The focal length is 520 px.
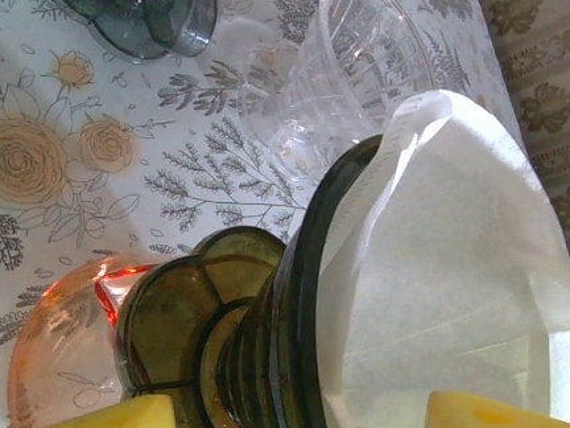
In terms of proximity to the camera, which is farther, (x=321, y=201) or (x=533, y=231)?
(x=533, y=231)

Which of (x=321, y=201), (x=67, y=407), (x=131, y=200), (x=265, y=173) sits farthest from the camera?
(x=265, y=173)

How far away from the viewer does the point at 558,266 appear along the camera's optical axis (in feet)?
0.465

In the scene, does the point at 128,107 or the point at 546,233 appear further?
the point at 128,107

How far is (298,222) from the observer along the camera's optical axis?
0.329 m

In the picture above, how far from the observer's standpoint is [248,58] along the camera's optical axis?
333mm

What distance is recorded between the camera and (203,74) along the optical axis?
1.006ft

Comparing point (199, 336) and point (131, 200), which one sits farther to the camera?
point (131, 200)

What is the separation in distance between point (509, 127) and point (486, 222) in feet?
1.796

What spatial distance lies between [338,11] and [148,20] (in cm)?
11.2

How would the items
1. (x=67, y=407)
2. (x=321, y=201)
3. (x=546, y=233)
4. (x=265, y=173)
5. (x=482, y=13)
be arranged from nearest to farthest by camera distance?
(x=321, y=201) → (x=546, y=233) → (x=67, y=407) → (x=265, y=173) → (x=482, y=13)

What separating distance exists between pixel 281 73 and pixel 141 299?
23.6cm

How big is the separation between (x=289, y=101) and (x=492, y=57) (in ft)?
1.462

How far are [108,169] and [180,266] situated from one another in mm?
112

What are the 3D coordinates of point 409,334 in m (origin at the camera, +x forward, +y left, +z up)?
(0.151, -0.037, -0.036)

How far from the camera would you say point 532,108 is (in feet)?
2.289

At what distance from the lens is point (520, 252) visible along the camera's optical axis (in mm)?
143

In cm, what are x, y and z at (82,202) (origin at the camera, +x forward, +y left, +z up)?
(23.5, 9.2, 0.5)

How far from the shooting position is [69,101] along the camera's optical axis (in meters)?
0.244

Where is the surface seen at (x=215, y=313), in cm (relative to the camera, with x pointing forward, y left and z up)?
(15.8, 2.1, -3.1)

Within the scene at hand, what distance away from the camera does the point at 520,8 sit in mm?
692

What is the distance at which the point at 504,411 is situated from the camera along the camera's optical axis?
0.079 meters

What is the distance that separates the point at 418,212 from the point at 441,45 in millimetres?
472
